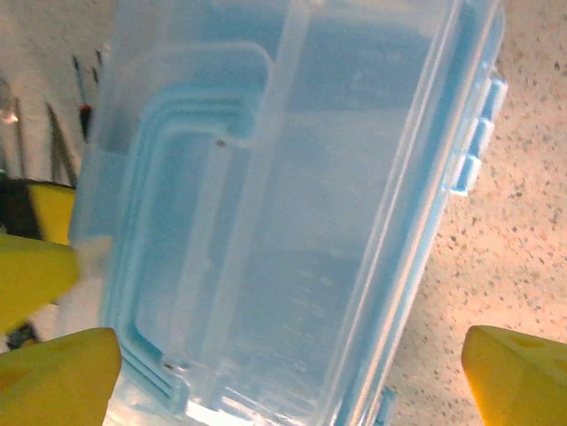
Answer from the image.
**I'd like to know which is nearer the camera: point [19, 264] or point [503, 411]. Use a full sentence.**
Between point [19, 264] and point [503, 411], the one more in the foreground is point [503, 411].

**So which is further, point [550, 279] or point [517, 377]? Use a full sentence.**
Between point [550, 279] and point [517, 377], the one lying at greater depth is point [550, 279].

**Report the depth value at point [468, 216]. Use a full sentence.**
The range from the camera to point [468, 216] is 0.209 meters.

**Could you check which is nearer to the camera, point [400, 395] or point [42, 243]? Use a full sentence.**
Of point [400, 395] and point [42, 243], the one in front from the camera's view is point [42, 243].

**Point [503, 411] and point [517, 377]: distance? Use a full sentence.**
Between point [503, 411] and point [517, 377], the distance is 0.011 meters.

